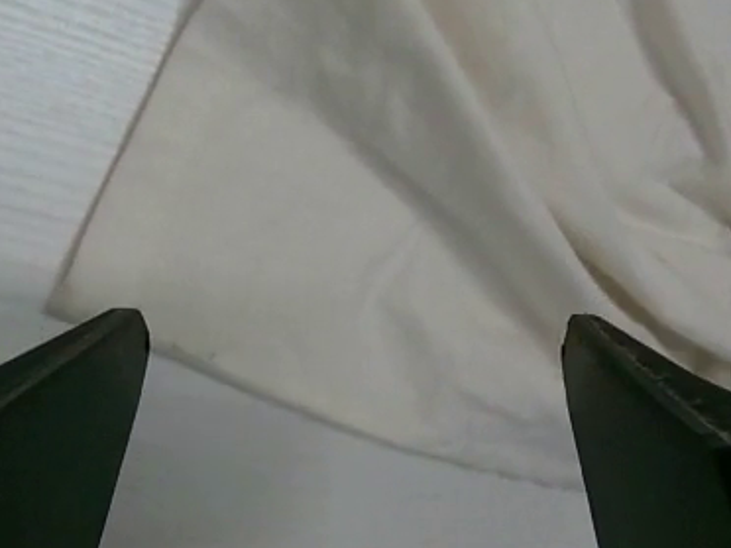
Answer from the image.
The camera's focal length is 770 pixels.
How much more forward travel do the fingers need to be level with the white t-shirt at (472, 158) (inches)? 3.7 in.
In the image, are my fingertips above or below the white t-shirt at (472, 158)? Below.
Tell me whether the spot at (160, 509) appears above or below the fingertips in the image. Below.
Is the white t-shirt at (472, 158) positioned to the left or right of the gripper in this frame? Right.
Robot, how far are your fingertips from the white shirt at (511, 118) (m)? 0.135 m.
